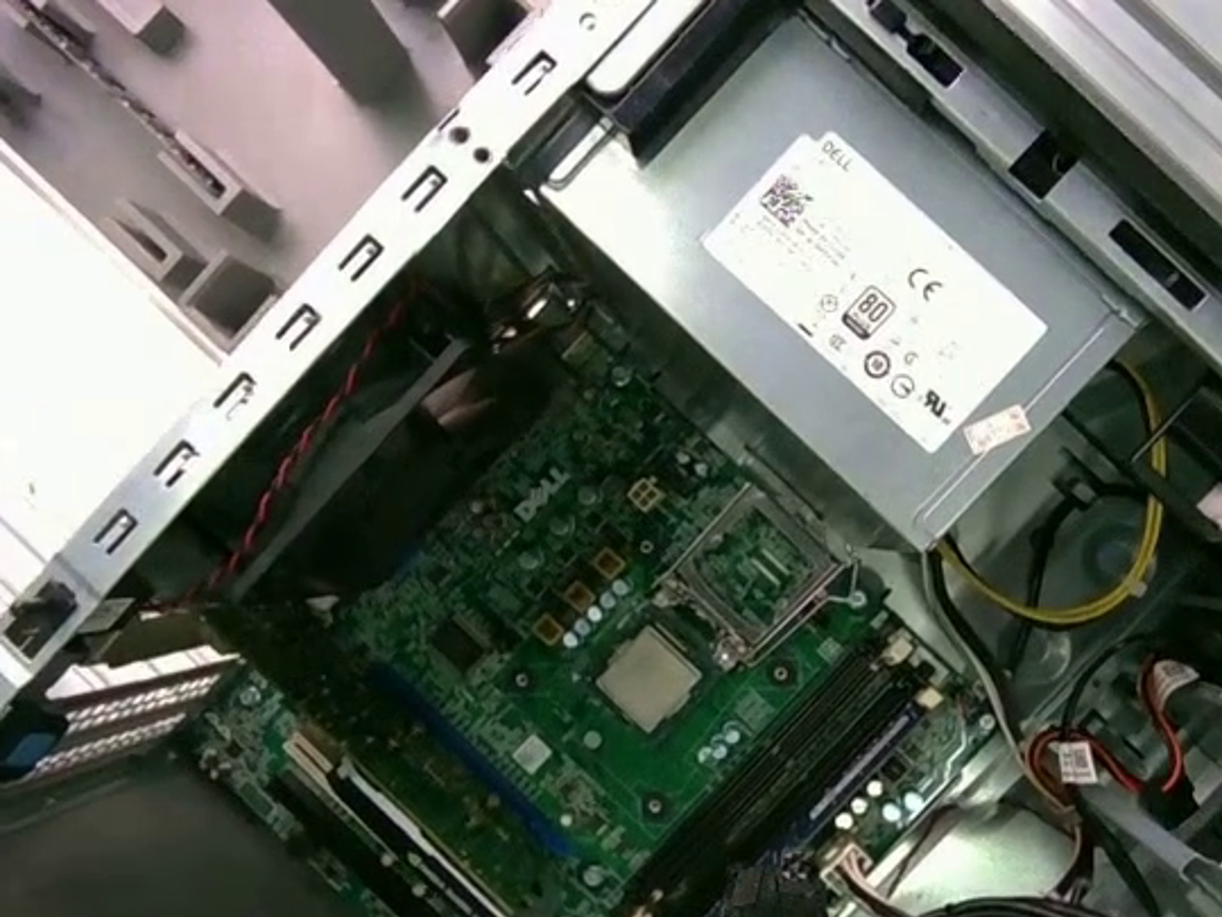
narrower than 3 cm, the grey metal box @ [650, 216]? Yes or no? no
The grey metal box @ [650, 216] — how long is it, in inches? I'd put the grey metal box @ [650, 216] at 4.4 in.
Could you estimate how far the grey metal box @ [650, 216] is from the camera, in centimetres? Somewhere near 22.3 cm.
